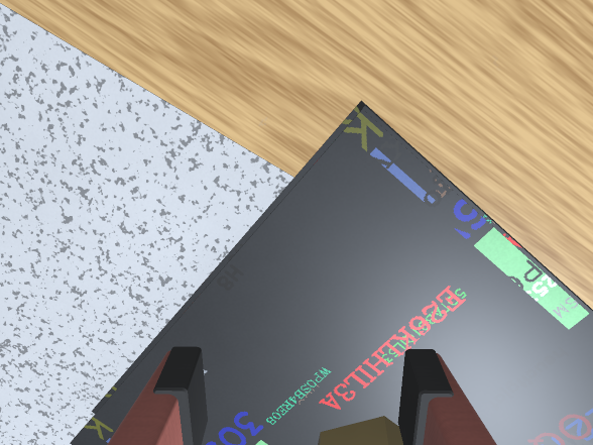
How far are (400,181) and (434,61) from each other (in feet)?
0.12

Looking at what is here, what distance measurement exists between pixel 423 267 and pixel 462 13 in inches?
2.76

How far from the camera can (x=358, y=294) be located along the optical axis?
0.14 metres

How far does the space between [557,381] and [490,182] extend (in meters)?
0.07

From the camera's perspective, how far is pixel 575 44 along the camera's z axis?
12.5 cm

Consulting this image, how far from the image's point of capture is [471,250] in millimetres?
129

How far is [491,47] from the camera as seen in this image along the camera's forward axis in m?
0.13

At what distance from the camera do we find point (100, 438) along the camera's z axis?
162 millimetres

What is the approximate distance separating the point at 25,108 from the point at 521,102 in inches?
5.79

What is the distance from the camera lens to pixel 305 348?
5.66 inches

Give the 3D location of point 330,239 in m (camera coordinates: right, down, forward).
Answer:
(0.010, 0.005, 0.131)

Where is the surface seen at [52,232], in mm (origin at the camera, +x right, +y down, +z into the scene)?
(-82, 3, 155)

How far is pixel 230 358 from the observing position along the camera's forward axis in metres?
0.15

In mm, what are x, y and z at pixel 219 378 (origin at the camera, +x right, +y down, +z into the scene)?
(-25, 51, 150)

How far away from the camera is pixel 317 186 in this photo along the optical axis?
0.413 ft

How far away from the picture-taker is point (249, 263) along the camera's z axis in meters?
0.14
